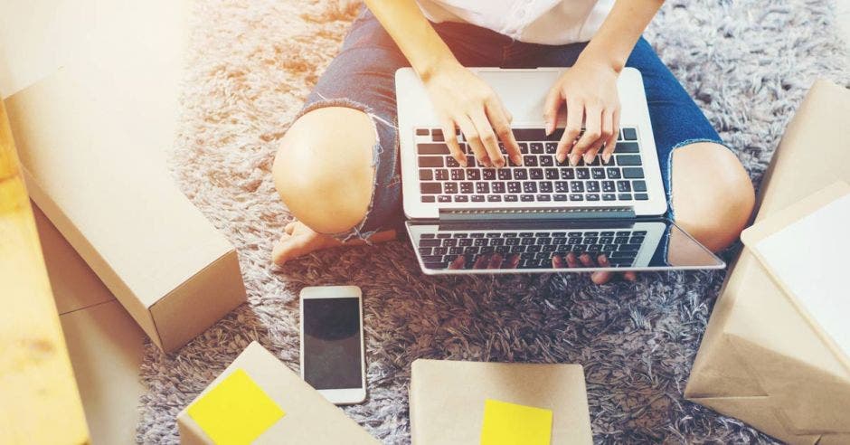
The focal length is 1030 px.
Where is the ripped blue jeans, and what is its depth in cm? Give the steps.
Position in the image: (476, 48)
Opposite edges: (306, 99), (690, 99)
Apparent size = 690 - 306 = 384 px
Actual size ≈ 48.4 cm
Distance = focal length * actual size / apparent size = 1030 * 48.4 / 384 = 129.8 cm
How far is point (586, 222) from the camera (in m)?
1.179
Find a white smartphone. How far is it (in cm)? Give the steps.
Position in the image: (334, 343)
Opposite edges: (326, 286), (341, 404)
Apparent size = sqrt((341 - 326)^2 + (404 - 286)^2) = 119 px
Actual size ≈ 15.2 cm
Distance = focal length * actual size / apparent size = 1030 * 15.2 / 119 = 131.6 cm
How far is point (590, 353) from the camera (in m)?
1.341
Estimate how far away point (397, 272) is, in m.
1.380
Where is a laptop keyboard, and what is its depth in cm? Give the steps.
Position in the image: (532, 173)
Opposite edges: (420, 171), (642, 173)
Apparent size = sqrt((642 - 420)^2 + (173 - 171)^2) = 222 px
Actual size ≈ 25.9 cm
Distance = focal length * actual size / apparent size = 1030 * 25.9 / 222 = 120.2 cm
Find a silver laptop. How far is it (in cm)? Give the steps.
Position in the image: (536, 190)
Opposite edges: (403, 165), (723, 263)
Apparent size = sqrt((723 - 403)^2 + (263 - 165)^2) = 335 px
Actual size ≈ 38.5 cm
Distance = focal length * actual size / apparent size = 1030 * 38.5 / 335 = 118.4 cm
